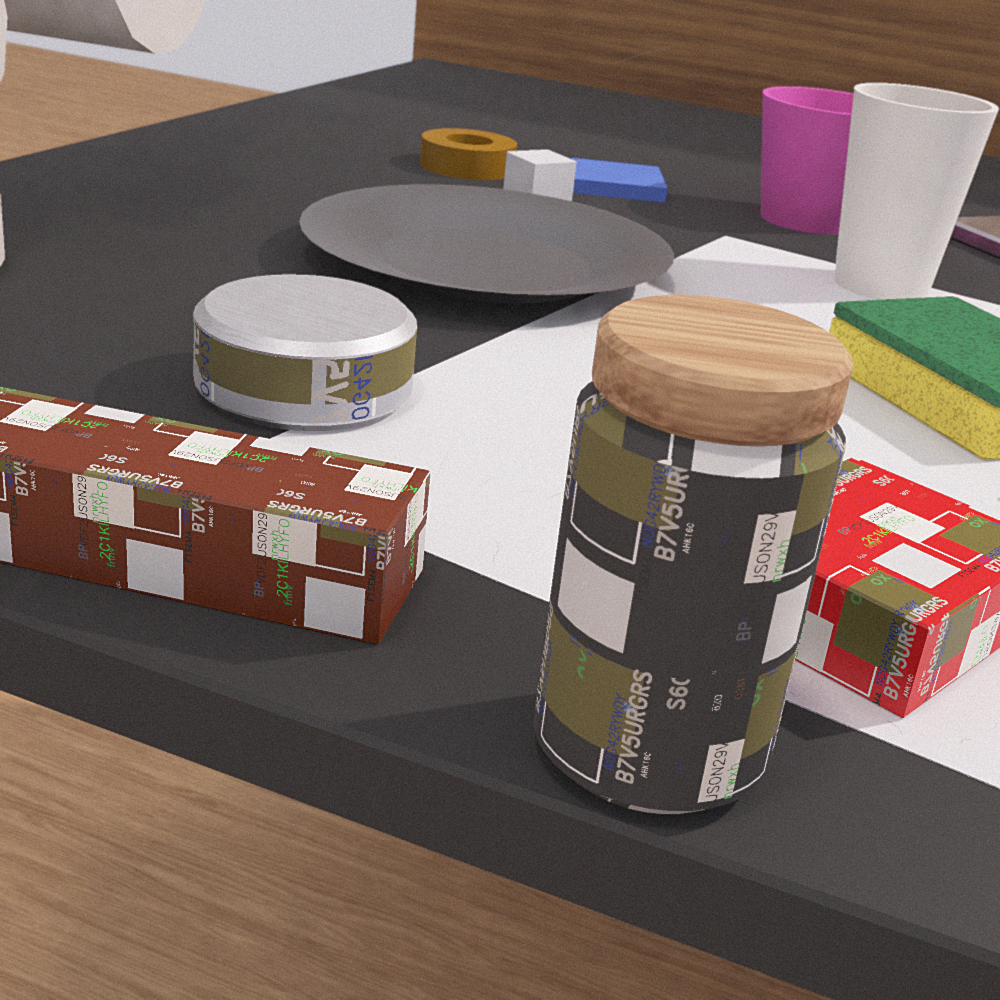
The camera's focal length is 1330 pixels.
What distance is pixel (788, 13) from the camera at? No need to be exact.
1.14 metres.

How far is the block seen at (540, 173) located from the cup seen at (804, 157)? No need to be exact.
0.16 metres.

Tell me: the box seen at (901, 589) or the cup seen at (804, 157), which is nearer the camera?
The box.

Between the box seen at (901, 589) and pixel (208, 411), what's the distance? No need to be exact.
0.26 metres.

